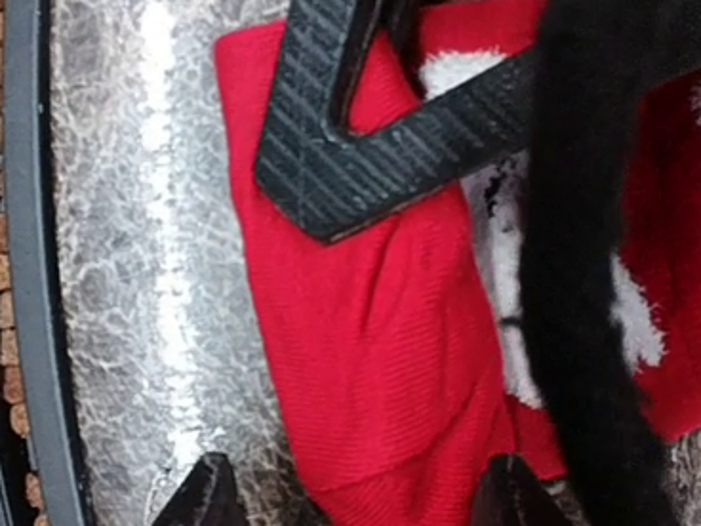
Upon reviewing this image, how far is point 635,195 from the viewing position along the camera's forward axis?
0.108 meters

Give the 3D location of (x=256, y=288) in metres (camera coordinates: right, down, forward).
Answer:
(-0.014, 0.004, 0.095)

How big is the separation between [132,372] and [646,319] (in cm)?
9.3

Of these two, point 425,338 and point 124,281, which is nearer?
point 425,338

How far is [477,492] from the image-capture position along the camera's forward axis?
0.292 ft

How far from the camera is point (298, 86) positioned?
3.30 inches

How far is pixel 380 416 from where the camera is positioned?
0.086 meters

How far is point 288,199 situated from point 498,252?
39 mm

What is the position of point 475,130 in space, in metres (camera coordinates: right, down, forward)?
(0.015, -0.016, 0.075)

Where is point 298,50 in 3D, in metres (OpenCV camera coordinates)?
(-0.007, -0.028, 0.082)

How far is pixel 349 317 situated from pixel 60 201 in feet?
0.206

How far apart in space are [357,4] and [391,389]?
50mm

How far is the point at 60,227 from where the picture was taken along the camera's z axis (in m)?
0.114

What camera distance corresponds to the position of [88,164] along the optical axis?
0.373 ft

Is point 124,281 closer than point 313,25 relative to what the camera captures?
No

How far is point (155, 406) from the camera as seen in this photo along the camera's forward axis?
11.4 centimetres

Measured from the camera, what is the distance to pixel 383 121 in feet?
0.281

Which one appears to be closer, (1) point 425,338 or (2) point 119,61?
(1) point 425,338

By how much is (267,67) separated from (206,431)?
0.065m

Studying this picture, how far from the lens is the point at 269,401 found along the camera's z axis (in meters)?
0.114

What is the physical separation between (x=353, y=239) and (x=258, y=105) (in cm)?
2.5
